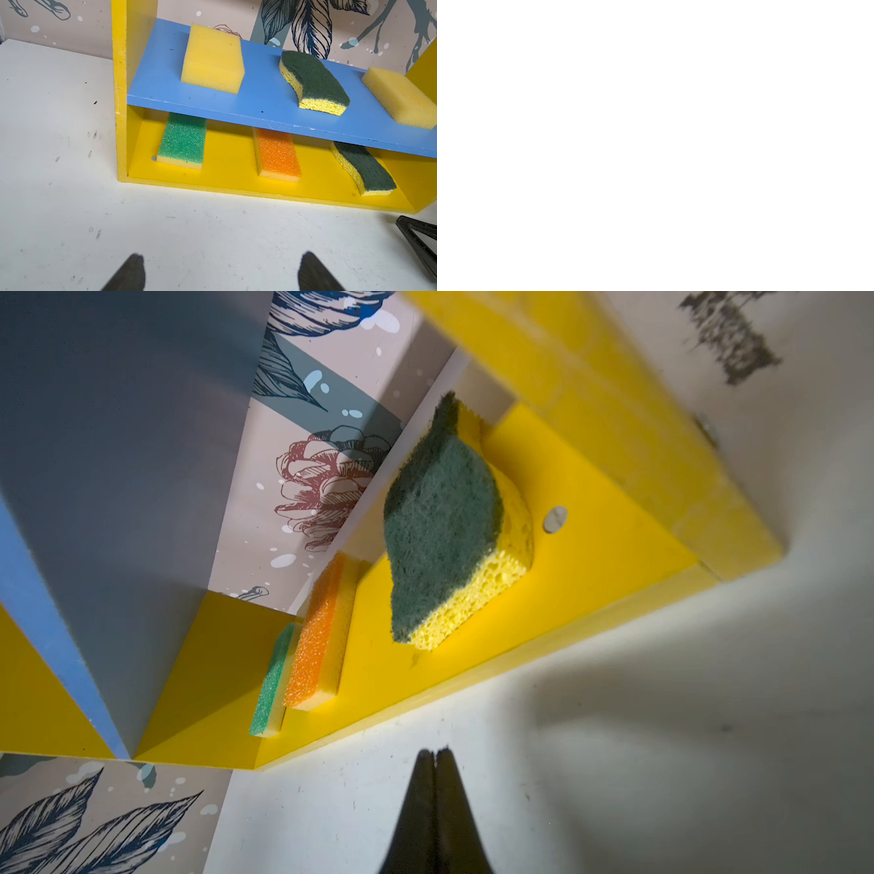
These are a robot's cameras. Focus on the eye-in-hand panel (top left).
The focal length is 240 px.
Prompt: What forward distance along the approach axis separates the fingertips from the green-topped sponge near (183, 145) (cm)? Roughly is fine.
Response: 25

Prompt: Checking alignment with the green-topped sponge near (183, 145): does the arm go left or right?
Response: left

